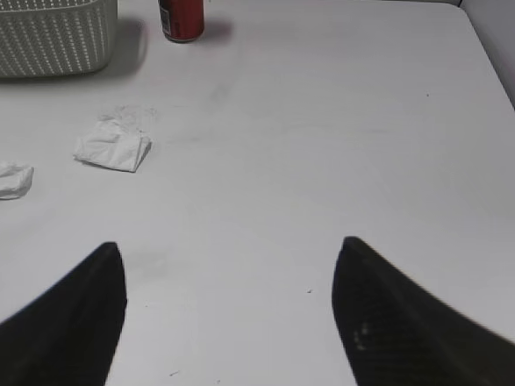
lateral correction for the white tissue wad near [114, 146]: left
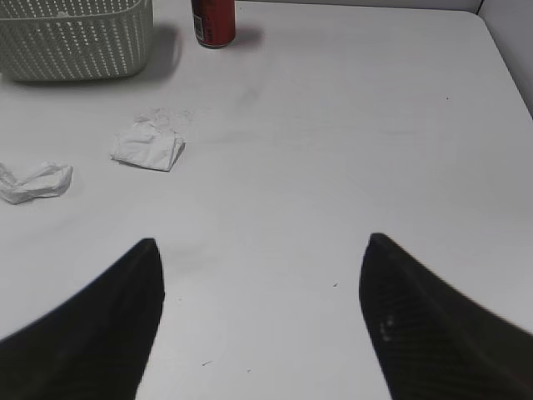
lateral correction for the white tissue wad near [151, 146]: left
